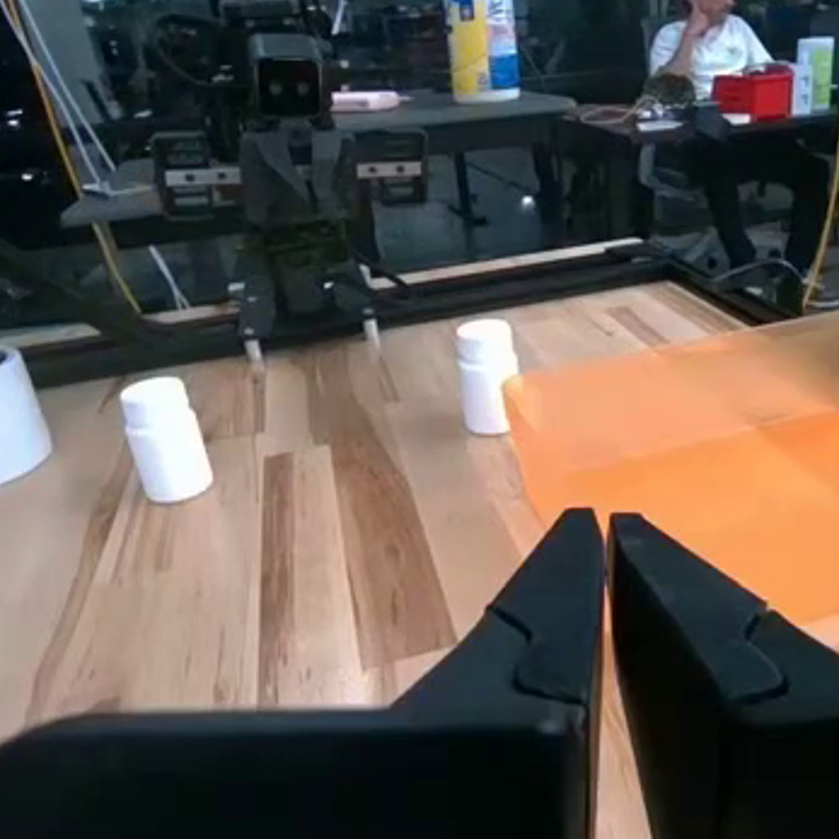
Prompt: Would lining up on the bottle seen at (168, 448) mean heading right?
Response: no

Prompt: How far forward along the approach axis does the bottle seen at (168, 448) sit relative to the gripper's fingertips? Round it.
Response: about 34 centimetres

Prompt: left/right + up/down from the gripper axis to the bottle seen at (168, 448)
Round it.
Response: left: 24 centimetres, down: 14 centimetres

